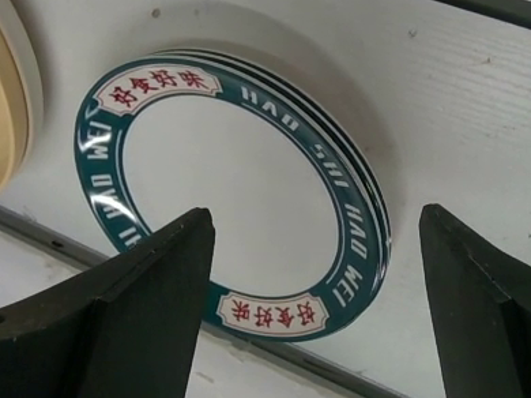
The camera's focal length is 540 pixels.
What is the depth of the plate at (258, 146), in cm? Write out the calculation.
Physical span ≈ 17.4 cm
Edge pixels: (94, 85), (369, 302)
Span in pixels = √((369 − 94)² + (302 − 85)²) = 350 px
Distance from the camera = focal length × physical span / span in pixels = 540 × 17.4 / 350 = 26.8 cm
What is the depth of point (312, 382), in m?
0.38
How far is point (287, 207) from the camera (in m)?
0.28
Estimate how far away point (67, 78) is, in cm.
30.9
